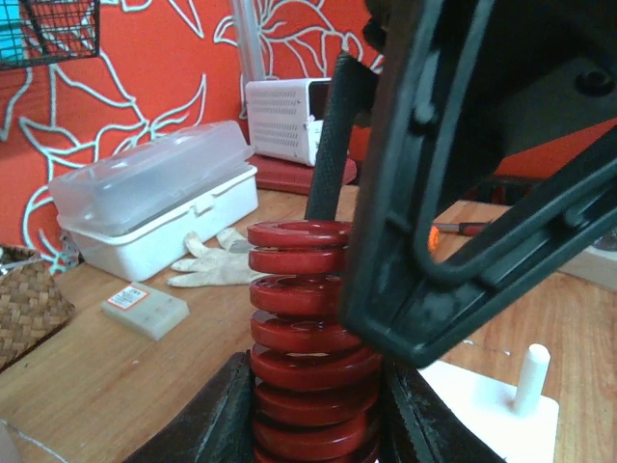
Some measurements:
In camera coordinates, the large red spring at x=313, y=327 has a depth of 6cm.
The distance separating the large red spring at x=313, y=327 and the point at x=202, y=15 is roughly 78cm.
The distance between the lens and the point at x=288, y=285 is 7cm.
The depth at the point at x=214, y=263 is 49cm.
The camera is separated from the point at x=452, y=35 by 5cm.
Going straight from the point at x=277, y=281 to the point at x=214, y=263 covers 44cm.
